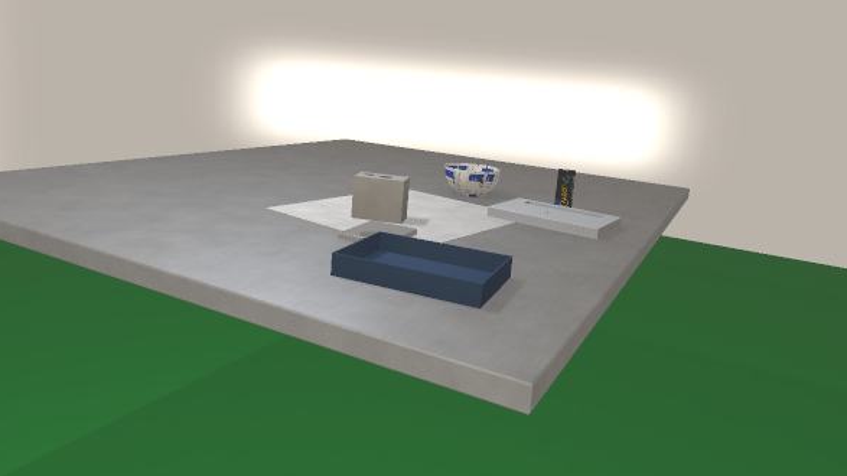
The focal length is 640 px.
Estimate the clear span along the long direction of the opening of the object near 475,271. approximately 0.188 meters
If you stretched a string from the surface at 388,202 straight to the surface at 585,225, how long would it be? approximately 0.337 meters
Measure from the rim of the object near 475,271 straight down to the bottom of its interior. approximately 0.027 meters
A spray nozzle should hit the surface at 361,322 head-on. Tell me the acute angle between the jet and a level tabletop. approximately 89 degrees
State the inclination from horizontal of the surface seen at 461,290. approximately 90 degrees
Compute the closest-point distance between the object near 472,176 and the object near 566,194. approximately 0.130 meters
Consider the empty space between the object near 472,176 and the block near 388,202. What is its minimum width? approximately 0.253 meters
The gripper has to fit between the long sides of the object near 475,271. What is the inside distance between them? approximately 0.128 meters
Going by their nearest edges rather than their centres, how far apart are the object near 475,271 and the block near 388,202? approximately 0.172 meters
